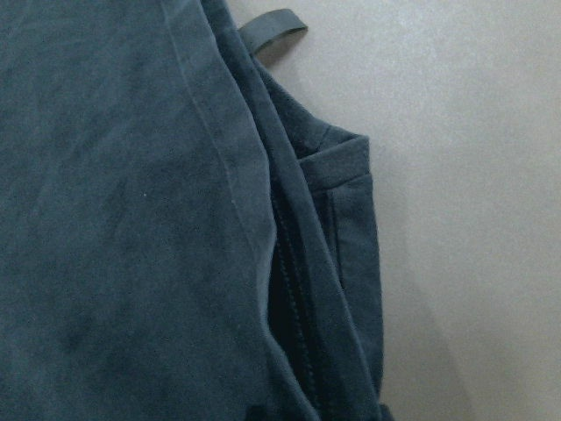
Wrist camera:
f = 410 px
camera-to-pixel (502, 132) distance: 16.4 cm
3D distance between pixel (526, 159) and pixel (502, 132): 1.4 cm
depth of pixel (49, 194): 19.5 cm
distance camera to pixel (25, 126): 20.9 cm
